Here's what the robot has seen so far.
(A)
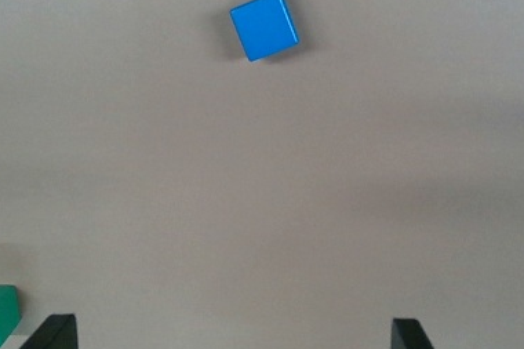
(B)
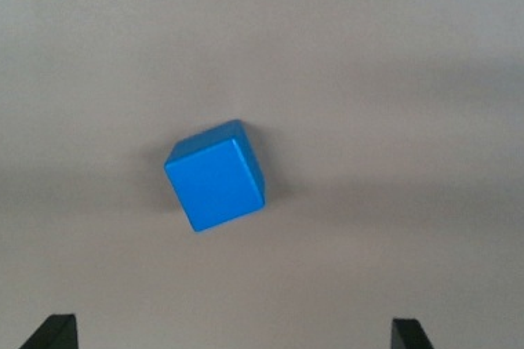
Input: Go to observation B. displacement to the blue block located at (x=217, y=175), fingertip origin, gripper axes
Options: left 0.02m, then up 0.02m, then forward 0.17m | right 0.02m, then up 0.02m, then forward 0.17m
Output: left 0.02m, then up 0.02m, then forward 0.17m
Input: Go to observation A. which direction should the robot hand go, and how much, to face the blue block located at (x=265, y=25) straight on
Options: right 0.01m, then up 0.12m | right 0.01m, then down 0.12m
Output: right 0.01m, then up 0.12m
